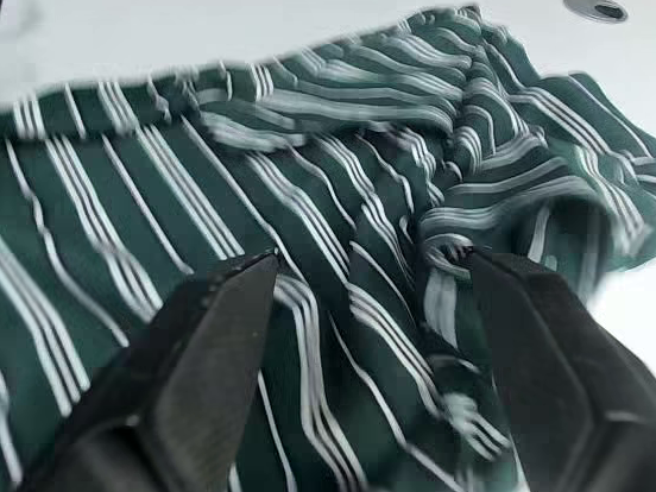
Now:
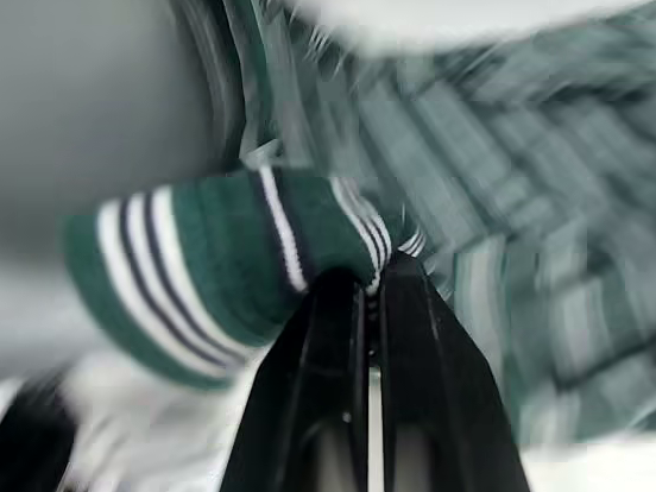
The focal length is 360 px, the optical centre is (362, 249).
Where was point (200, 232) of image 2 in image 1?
moved
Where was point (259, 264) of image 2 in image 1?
moved
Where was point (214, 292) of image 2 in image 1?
moved
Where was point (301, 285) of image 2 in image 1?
moved
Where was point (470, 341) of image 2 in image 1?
on the gripper
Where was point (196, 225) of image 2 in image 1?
moved
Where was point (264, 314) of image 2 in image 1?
moved
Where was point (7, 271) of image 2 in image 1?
out of view
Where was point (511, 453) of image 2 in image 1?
on the gripper
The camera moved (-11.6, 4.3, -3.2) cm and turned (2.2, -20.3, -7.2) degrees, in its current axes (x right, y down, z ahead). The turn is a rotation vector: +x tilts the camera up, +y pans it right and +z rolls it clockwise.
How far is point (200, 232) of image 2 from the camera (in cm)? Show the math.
In image 1: it moved, so can't triangulate
Depth ~ 7.3 cm
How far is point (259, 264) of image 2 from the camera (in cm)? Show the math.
In image 1: it moved, so can't triangulate
Depth ~ 7.5 cm
